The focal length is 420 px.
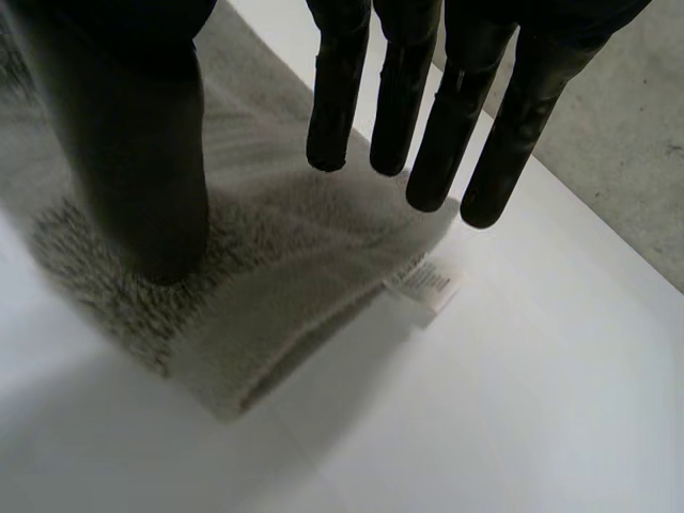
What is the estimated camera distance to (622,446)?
310 mm

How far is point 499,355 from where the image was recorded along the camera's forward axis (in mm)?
311

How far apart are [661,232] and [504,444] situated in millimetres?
398

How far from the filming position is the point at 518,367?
12.23 inches

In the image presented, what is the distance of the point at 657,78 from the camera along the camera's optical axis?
0.467 meters

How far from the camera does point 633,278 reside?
0.468 meters

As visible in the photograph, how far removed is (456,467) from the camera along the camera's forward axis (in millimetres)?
248

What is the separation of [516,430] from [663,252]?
381 mm

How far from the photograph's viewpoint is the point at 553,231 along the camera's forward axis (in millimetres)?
446

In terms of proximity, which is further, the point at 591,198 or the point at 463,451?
the point at 591,198

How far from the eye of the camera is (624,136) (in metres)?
0.500

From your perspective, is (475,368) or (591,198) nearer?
(475,368)

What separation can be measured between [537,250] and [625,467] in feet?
0.620

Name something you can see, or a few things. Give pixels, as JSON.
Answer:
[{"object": "towel", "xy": [278, 278]}, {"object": "small white label", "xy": [429, 286]}]

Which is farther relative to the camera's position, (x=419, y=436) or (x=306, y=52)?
(x=306, y=52)

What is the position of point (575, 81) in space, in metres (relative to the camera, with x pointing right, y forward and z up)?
(0.292, 0.513, 0.211)

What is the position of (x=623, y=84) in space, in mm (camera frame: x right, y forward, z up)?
(333, 487, 196)

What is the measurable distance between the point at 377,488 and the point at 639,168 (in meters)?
0.495
